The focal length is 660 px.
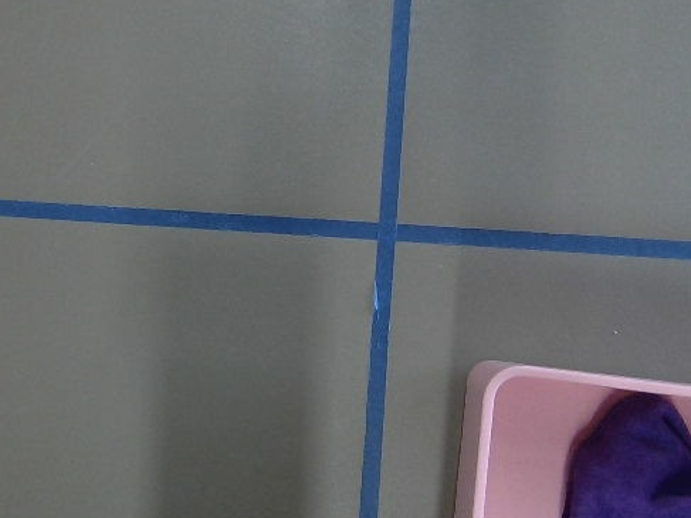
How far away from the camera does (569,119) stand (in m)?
0.374

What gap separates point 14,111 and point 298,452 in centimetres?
26.5

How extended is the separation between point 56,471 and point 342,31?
1.007ft

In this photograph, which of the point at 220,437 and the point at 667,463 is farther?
the point at 220,437

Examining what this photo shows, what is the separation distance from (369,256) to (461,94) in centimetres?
10.7

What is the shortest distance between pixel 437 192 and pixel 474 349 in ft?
0.297

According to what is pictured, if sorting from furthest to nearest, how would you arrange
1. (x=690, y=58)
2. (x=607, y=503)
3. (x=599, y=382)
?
(x=690, y=58) → (x=607, y=503) → (x=599, y=382)

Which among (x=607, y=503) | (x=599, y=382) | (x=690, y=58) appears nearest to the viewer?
(x=599, y=382)

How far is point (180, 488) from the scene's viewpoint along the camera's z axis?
0.376 m

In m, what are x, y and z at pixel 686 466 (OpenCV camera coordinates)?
(0.168, 0.102, 0.338)

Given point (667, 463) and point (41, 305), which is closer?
point (667, 463)

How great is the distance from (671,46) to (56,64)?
1.177 feet

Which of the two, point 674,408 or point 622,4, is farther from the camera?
point 622,4

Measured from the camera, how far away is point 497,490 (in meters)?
0.366

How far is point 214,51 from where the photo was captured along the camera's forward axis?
38.2cm

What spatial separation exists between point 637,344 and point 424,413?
0.122 meters

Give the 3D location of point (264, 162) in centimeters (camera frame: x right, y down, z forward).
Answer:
(-4.7, -5.6, 38.0)

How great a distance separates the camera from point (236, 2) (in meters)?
0.383

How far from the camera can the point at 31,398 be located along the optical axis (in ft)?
1.250

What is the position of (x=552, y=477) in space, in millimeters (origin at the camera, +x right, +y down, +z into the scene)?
(111, 118, 366)

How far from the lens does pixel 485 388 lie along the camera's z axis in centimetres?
28.7

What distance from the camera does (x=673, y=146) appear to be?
1.219 ft

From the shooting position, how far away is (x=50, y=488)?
37.9cm
